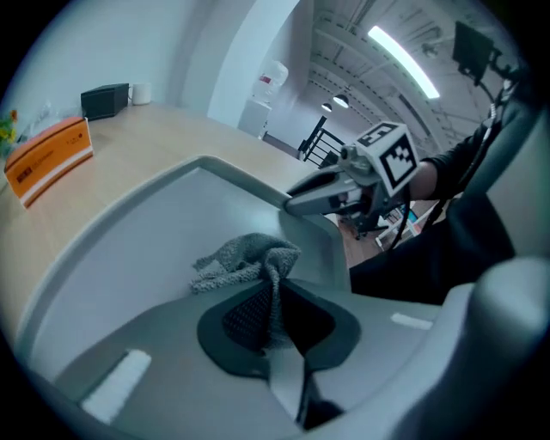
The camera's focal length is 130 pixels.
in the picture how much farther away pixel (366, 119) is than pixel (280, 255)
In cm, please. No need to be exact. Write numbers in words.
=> three hundred twenty-one centimetres
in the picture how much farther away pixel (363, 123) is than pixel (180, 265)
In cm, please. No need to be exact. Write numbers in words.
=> three hundred thirty-five centimetres
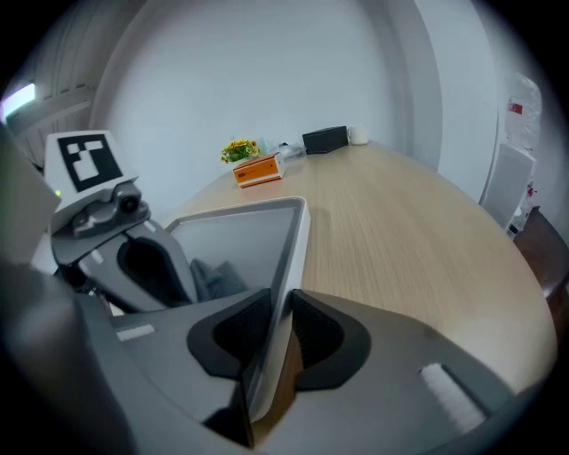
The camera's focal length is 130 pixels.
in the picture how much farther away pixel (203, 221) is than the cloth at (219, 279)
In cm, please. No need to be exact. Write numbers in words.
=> eleven centimetres
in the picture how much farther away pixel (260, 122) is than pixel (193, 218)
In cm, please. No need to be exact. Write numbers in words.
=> forty-two centimetres
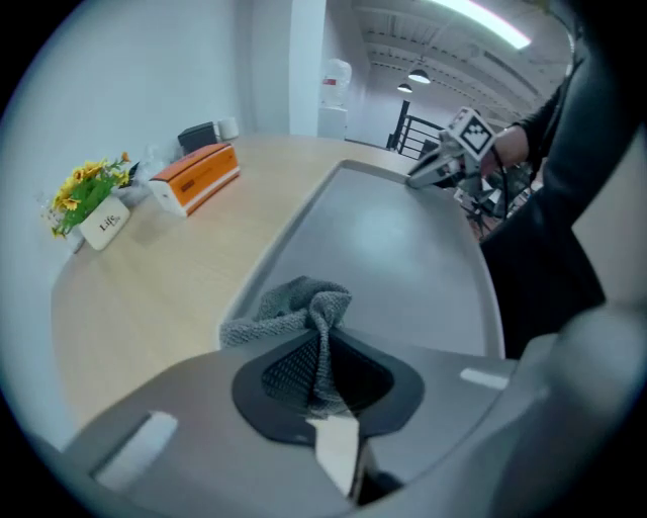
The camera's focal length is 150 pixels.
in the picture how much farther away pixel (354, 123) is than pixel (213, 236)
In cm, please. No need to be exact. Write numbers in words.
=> two hundred ninety-seven centimetres
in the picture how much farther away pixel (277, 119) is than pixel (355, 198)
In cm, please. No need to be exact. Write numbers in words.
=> fifty-one centimetres
